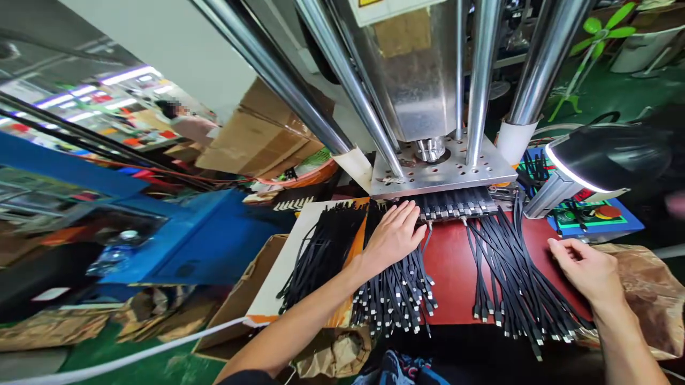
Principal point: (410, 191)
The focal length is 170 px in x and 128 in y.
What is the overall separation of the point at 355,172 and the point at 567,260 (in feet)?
1.59

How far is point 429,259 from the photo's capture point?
385 mm

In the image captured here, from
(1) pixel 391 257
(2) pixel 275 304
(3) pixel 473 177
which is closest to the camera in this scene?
(1) pixel 391 257

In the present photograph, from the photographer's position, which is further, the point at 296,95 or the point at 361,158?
the point at 361,158

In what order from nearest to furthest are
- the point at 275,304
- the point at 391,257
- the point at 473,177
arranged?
the point at 391,257
the point at 473,177
the point at 275,304

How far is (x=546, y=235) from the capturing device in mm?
374

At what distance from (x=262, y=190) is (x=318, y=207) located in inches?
14.57

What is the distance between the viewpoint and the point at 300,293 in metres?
0.34

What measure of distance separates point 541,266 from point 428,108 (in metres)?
0.43

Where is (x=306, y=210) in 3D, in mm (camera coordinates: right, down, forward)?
(-362, 88, 581)

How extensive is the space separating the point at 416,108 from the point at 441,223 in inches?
13.85

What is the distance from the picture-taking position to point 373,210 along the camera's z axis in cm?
53.2

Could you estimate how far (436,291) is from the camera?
0.33 meters

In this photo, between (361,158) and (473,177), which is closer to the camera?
(473,177)

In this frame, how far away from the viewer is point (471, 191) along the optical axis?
0.39 meters

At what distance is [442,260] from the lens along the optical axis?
1.237ft

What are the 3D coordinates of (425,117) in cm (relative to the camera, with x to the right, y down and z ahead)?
(2.4, -15.1, 25.6)

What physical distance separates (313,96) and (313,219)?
44.1 centimetres

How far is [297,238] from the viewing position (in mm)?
484

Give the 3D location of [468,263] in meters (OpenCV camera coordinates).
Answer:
(0.126, 0.204, 0.360)

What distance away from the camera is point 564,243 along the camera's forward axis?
0.996 feet

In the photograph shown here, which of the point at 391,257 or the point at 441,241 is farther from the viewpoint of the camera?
the point at 441,241

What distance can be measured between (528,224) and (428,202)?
0.25 m
